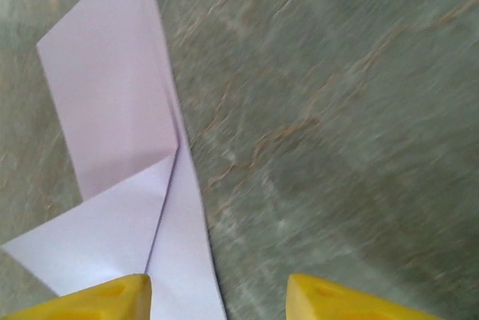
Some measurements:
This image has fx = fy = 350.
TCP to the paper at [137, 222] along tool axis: 7.2 cm.
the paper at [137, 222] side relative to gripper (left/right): Left.
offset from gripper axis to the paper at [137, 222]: Left 4.1 cm / down 3.1 cm.
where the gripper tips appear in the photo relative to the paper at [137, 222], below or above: Below.
